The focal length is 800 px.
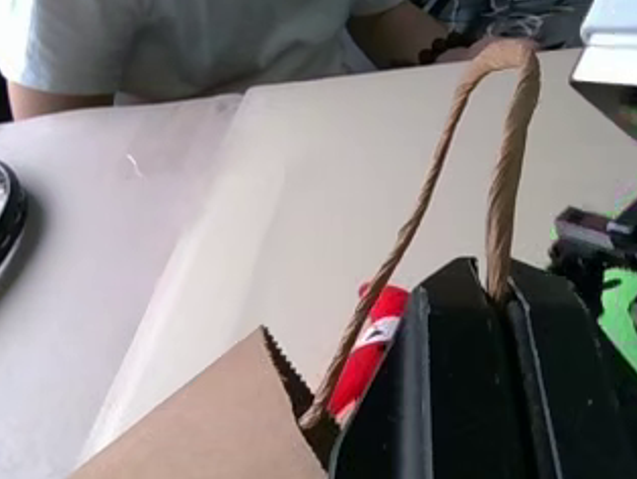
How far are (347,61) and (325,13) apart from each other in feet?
0.201

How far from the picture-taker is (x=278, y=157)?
57.1 cm

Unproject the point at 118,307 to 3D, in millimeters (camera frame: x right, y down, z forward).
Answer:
(-113, 39, 476)

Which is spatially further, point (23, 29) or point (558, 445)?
point (23, 29)

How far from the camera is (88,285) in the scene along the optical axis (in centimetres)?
49.9

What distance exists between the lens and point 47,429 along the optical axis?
40.9 centimetres

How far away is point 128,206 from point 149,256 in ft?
0.224

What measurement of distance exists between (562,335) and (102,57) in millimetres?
740

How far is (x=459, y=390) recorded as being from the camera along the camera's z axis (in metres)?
0.067

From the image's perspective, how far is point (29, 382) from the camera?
17.33 inches

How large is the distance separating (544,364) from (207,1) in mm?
772

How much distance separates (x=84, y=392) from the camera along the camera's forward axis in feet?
1.390

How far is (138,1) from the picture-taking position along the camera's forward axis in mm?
764

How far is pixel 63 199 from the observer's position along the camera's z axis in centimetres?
59.0

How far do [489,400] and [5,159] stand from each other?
2.145 ft

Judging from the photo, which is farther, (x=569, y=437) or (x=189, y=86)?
(x=189, y=86)

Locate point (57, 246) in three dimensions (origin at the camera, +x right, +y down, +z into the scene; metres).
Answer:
(-0.166, 0.005, 0.542)

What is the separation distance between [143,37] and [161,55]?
2.4 cm

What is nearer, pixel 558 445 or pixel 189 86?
pixel 558 445

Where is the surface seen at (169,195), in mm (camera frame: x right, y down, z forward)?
(-99, -29, 562)

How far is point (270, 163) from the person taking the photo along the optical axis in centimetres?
56.8
